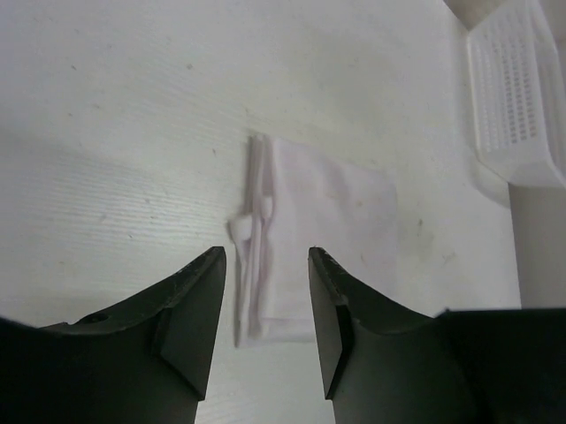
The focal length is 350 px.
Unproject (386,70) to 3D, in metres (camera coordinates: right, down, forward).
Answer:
(0.142, -0.188, 0.440)

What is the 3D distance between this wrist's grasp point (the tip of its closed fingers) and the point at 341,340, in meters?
0.071

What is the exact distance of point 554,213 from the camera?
26.81 inches

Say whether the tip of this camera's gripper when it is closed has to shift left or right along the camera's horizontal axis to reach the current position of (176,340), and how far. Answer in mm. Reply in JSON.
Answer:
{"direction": "left", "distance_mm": 20}

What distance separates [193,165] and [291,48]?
0.549ft

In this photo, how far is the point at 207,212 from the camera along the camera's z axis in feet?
0.801

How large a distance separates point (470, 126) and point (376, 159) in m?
0.327

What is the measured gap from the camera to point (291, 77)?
0.321 metres

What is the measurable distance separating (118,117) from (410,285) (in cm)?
35.2

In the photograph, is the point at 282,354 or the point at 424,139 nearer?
the point at 282,354

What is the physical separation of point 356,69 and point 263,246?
0.252 m

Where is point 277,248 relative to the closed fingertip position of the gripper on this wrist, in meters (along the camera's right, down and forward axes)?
(0.005, 0.008, 0.121)

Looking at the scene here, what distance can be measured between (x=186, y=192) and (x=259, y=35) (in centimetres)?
16.4

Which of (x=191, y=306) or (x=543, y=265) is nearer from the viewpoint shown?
(x=191, y=306)

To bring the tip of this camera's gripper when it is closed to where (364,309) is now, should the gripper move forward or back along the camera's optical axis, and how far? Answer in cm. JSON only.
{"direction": "back", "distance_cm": 7.1}

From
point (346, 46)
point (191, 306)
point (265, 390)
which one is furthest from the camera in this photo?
point (346, 46)

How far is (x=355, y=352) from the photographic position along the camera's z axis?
0.228ft

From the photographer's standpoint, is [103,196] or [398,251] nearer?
[103,196]

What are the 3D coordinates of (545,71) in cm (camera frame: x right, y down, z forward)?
(56.8, -30.9, 72.2)

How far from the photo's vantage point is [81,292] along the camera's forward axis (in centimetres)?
18.7

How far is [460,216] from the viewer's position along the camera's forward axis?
0.526m

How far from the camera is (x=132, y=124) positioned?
0.716 ft

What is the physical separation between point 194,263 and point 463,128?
605 millimetres

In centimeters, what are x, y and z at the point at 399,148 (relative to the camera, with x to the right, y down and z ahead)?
(15.5, -8.6, 43.3)

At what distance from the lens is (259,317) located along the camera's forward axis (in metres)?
0.257

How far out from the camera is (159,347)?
75 millimetres

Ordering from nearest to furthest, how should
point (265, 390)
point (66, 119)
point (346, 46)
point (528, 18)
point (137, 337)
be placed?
point (137, 337) → point (66, 119) → point (265, 390) → point (346, 46) → point (528, 18)
